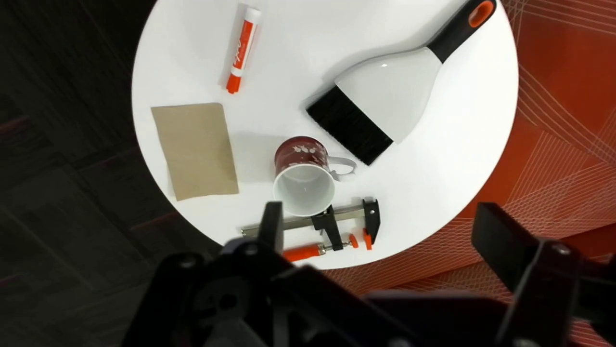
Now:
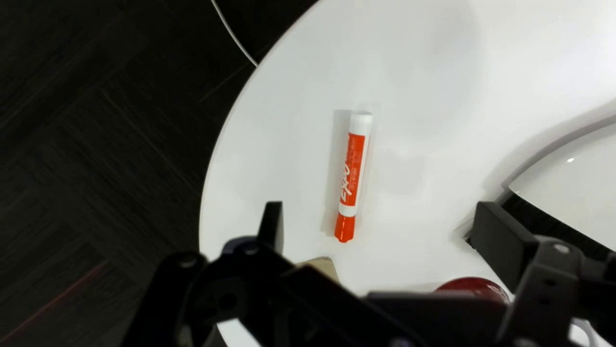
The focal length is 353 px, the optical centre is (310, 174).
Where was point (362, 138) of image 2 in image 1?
[250, 23]
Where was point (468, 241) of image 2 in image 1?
[308, 111]
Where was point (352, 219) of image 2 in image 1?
[239, 78]
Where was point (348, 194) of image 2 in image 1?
[238, 61]
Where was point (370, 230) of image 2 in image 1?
[250, 90]
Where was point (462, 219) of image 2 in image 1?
[307, 95]
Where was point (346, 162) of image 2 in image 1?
[240, 38]
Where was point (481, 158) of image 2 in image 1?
[323, 58]
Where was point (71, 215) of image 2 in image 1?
out of view
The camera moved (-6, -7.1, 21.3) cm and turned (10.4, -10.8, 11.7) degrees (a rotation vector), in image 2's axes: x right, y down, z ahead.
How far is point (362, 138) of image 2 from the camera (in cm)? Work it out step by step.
In image 1: (250, 23)
Lens distortion: small
Without the rotation = (250, 23) rotated by (-10.4, 10.8, -11.7) degrees = (297, 103)
Disparity in x = 297 − 362 = -65 px
Pixels from centre = 297 − 310 = -13 px
Depth = (focal length × move right − pixels from centre × move ahead) / disparity = (353 × (-6) − (-13) × 21.3) / (-65) = (-2118 − (-276.9)) / (-65) = -1841.1 / (-65) = 28.3 cm
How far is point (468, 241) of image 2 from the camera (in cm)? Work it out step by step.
In image 1: (308, 111)
Lens distortion: small
Without the rotation = (308, 111) rotated by (-10.4, 10.8, -11.7) degrees = (368, 170)
Disparity in x = 368 − 468 = -100 px
Pixels from centre = 368 − 310 = 58 px
Depth = (focal length × move right − pixels from centre × move ahead) / disparity = (353 × (-6) − 58 × 21.3) / (-100) = (-2118 − 1235.4) / (-100) = -3353.4 / (-100) = 33.5 cm
